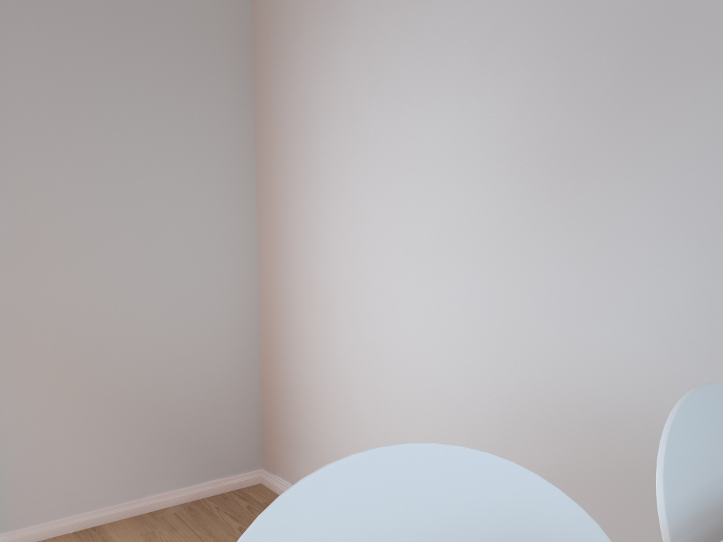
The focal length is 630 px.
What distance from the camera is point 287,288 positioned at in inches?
102

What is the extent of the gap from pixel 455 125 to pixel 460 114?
3 centimetres

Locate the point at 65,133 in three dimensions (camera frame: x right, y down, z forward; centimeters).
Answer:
(-104, -49, 235)

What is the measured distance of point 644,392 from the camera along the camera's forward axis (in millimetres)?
1341

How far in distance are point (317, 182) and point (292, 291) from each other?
475mm

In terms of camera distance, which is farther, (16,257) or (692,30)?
(16,257)

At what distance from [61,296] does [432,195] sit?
145 centimetres

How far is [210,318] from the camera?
8.82 feet

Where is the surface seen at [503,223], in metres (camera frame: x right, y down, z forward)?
(0.42, -0.11, 1.64)

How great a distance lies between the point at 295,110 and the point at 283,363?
105 cm

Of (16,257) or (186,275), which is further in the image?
(186,275)

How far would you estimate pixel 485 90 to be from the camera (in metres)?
1.68

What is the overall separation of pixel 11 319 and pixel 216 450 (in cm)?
100

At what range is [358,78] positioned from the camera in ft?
7.04

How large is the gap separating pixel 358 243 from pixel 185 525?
1283 mm

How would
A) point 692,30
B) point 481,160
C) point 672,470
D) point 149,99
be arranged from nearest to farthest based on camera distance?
point 672,470 < point 692,30 < point 481,160 < point 149,99

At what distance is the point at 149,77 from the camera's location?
8.28 ft

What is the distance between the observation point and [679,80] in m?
1.26

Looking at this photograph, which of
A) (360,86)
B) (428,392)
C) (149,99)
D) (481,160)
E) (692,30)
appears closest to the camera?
(692,30)

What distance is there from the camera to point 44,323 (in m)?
2.32

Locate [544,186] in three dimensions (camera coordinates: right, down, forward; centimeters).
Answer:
(49, -19, 153)

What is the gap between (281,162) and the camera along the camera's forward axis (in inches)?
103

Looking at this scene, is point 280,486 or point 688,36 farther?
point 280,486
